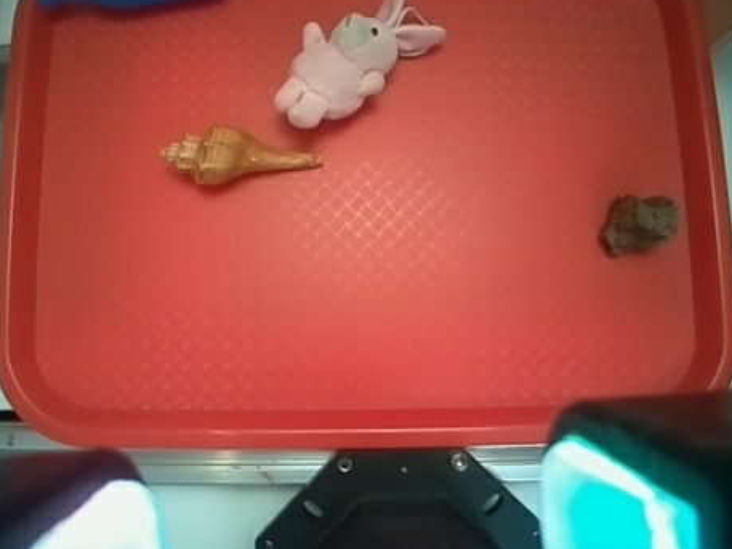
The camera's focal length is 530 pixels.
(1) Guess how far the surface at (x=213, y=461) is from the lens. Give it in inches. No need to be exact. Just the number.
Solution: 11
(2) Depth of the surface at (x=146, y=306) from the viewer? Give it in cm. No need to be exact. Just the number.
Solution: 29
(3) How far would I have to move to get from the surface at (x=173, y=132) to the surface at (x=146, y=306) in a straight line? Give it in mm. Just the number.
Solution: 102
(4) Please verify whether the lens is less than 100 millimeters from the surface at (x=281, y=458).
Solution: No.
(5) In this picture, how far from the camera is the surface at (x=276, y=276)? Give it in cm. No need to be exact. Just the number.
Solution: 29
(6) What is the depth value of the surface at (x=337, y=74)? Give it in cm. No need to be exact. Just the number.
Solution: 28
